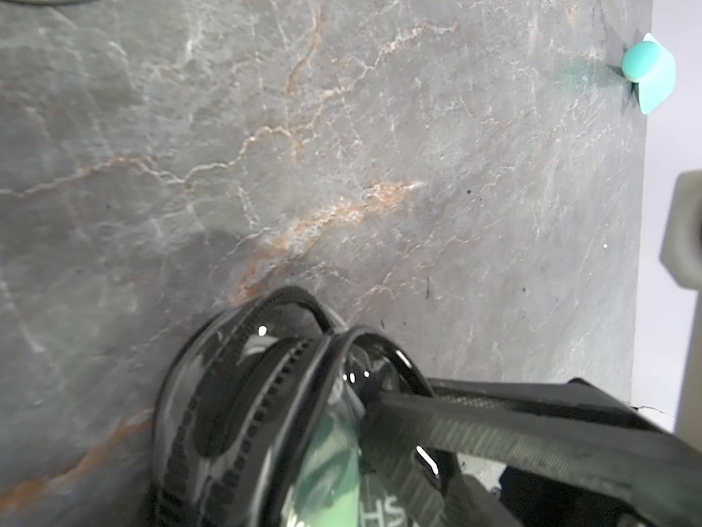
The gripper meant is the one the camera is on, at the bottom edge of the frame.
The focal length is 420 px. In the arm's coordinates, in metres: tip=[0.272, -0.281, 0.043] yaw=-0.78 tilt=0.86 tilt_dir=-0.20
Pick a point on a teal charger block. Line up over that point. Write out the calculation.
Teal charger block: pixel (651, 66)
Where the gripper would land: (293, 502)
Offset right in the image ≈ 0.377 m
Offset up in the image ≈ 0.190 m
Image right, in the arm's axes = (cos(yaw), sin(yaw)) = (cos(-0.78), sin(-0.78)) = (0.711, -0.703)
Image up, in the arm's axes = (-sin(yaw), cos(yaw)) = (0.703, 0.711)
Move = offset right · image right + offset up · image up = 0.377 · (0.711, -0.703) + 0.190 · (0.703, 0.711) = (0.402, -0.130) m
Goal = tip + move = (0.272, -0.281) + (0.402, -0.130) = (0.674, -0.411) m
Distance to move = √(0.402² + (-0.130)²) = 0.422 m
Lined up already (within 0.02 m)? 0.422 ≥ 0.02, so no
